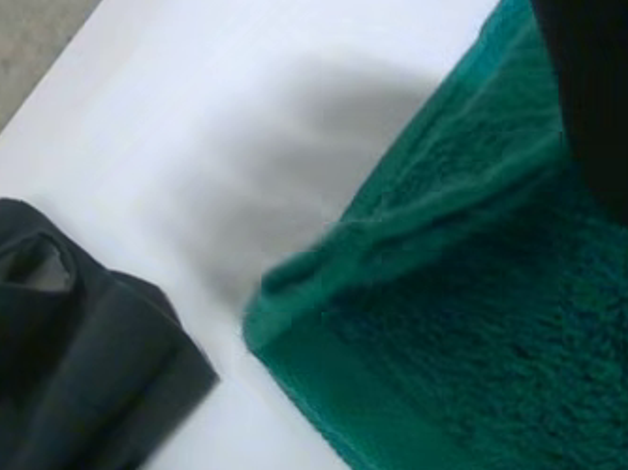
### distance camera the spot at pixel (371,49)
approximately 9.8 inches

### how far is the spot at pixel (145,138) from the spot at pixel (431,47) in real life
approximately 6.4 inches

### How far from the camera would you say the spot at pixel (145,126) is?
approximately 13.7 inches

### Depth estimate for the spot at pixel (235,367), please.
approximately 8.3 inches

### From this vantage point, how far off is the spot at pixel (145,138)?
approximately 13.5 inches

### Which is nearer to the camera, would you say: the spot at pixel (53,397) or the spot at pixel (55,155)?
the spot at pixel (53,397)

